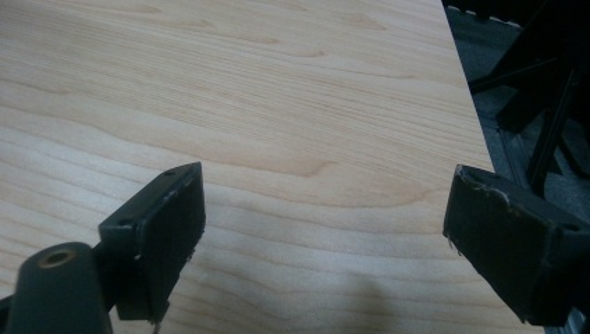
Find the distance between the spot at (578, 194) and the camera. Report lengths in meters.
1.168 meters
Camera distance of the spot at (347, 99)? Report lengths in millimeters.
184 millimeters
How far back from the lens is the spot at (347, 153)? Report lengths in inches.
6.2 inches
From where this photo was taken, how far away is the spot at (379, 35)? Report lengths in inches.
9.5 inches
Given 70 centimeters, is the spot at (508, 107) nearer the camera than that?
no
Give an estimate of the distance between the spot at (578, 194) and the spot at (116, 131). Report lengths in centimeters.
157.4 centimeters
